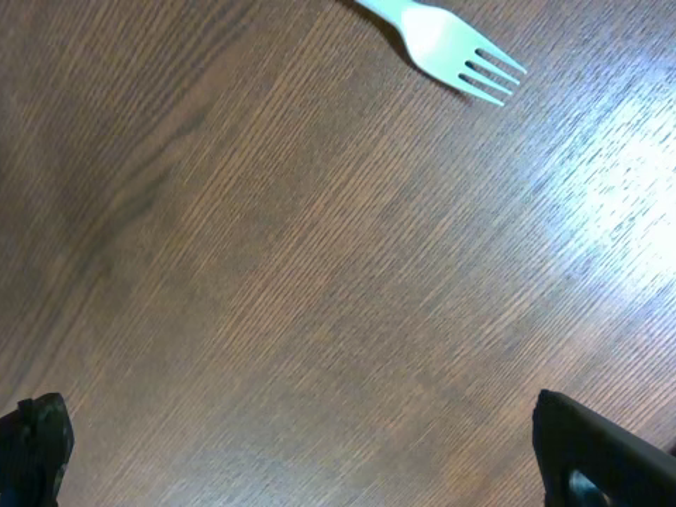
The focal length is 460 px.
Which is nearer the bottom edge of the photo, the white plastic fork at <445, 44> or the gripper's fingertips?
the gripper's fingertips
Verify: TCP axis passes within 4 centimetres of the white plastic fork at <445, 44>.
no
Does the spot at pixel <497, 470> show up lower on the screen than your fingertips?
yes
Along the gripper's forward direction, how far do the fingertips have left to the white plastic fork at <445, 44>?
about 15.2 centimetres
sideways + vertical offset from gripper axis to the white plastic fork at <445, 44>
right: 6.9 centimetres and up: 7.1 centimetres
